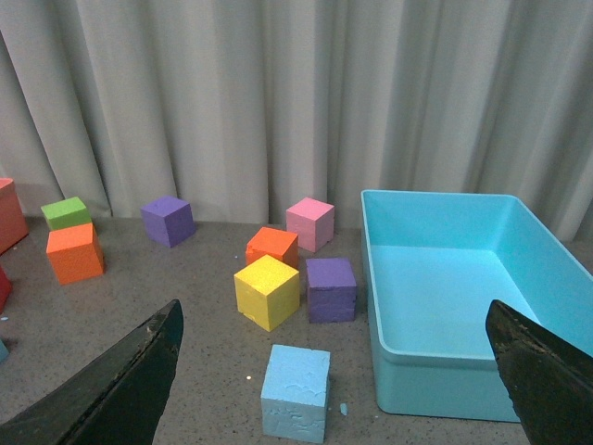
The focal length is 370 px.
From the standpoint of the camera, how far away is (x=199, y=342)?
0.453 metres

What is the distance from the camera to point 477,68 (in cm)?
55.0

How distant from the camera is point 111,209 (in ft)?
2.420

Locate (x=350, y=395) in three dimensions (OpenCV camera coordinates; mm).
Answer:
(57, 179, 391)

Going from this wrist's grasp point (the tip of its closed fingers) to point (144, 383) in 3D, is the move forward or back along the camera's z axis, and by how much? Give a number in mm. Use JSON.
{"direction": "back", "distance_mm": 22}

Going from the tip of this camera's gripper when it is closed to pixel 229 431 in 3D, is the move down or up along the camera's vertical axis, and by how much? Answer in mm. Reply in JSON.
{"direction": "down", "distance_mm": 178}

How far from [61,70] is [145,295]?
39.2 centimetres

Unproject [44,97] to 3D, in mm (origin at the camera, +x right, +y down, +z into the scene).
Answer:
(-409, -210, 592)

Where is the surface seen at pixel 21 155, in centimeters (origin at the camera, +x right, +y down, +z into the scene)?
(-50.3, -13.1, 66.7)

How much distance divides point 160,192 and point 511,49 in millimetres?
635

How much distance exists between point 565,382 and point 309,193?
1.961 feet

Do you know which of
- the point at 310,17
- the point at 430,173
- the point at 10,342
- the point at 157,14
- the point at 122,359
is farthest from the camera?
the point at 430,173

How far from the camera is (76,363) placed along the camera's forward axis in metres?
0.426

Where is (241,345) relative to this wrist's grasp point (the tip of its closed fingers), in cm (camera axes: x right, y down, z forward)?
(-7.6, 12.2, 34.9)

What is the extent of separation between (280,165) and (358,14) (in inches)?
10.75

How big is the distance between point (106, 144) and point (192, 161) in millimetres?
158

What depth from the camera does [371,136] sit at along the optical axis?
635 millimetres

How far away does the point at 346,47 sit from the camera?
0.585 metres

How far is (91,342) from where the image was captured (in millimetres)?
453

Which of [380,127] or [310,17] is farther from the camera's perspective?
[380,127]

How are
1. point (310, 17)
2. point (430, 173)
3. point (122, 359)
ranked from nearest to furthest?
point (122, 359) → point (310, 17) → point (430, 173)

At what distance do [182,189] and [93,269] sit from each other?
0.221 meters

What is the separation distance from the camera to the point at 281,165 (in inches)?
26.70

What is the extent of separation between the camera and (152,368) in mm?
82

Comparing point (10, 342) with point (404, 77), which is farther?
point (404, 77)

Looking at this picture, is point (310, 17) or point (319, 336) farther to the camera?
point (310, 17)

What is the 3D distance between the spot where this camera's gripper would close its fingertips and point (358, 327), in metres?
0.393
